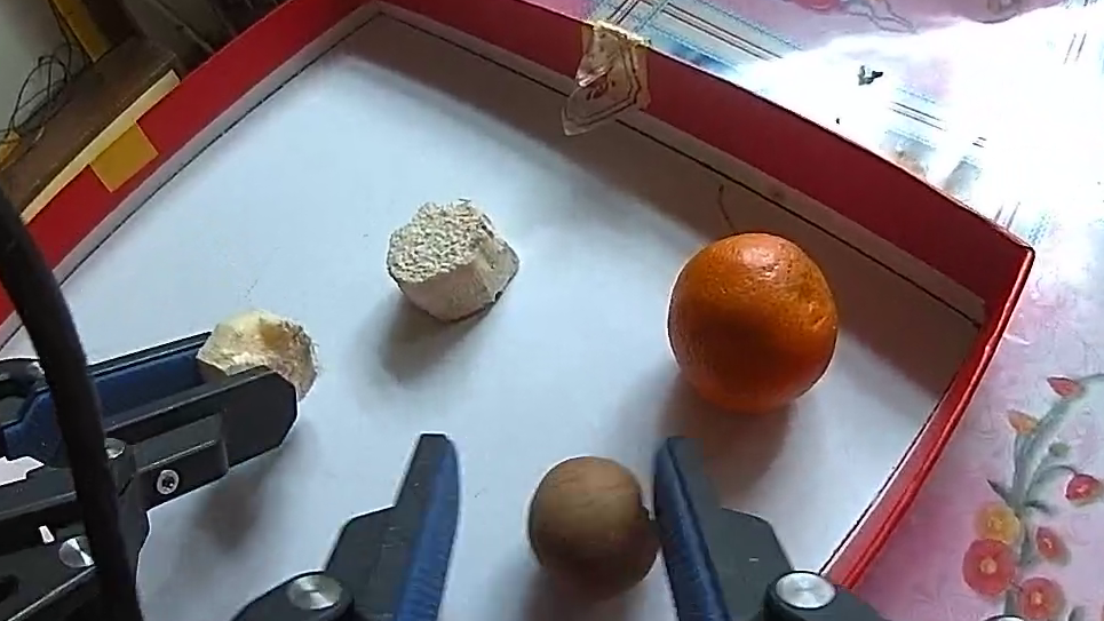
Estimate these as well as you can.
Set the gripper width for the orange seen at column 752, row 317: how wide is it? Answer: 3.2 centimeters
